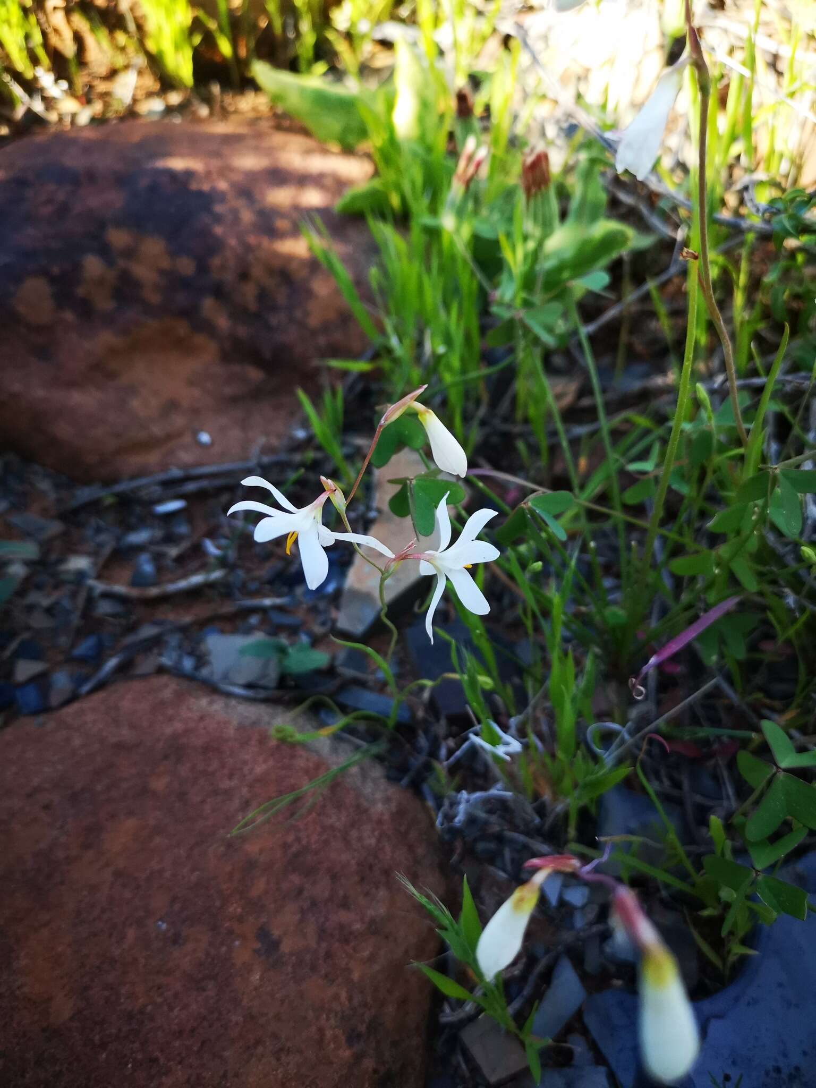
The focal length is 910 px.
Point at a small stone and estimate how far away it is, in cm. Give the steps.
Position in the image: (635, 823)
Opposite edges: (598, 802), (681, 841)
Apparent size = √((681 − 598)² + (841 − 802)²) = 92 px
Actual size ≈ 2.1 cm
Depth = focal length × actual size ÷ apparent size = 910 × 2.1 ÷ 92 = 20.8 cm
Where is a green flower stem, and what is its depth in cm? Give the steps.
Position in the image: (676, 421)
Opposite edges: (645, 584), (693, 266)
Apparent size = √((693 − 645)² + (584 − 266)²) = 322 px
Actual size ≈ 6.2 cm
Depth = focal length × actual size ÷ apparent size = 910 × 6.2 ÷ 322 = 17.5 cm
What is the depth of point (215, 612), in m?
0.26
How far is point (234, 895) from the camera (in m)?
0.19
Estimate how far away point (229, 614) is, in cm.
26.3
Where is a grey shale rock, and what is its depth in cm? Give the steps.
Position in the image: (559, 1000)
Opposite edges: (544, 1038), (572, 966)
Apparent size = √((572 − 544)² + (1038 − 966)²) = 77 px
Actual size ≈ 1.6 cm
Depth = focal length × actual size ÷ apparent size = 910 × 1.6 ÷ 77 = 18.9 cm
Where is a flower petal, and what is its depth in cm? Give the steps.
Position in the image: (648, 126)
Opposite edges: (621, 173), (680, 61)
Apparent size = √((680 − 621)² + (173 − 61)²) = 127 px
Actual size ≈ 2.1 cm
Depth = focal length × actual size ÷ apparent size = 910 × 2.1 ÷ 127 = 15.0 cm
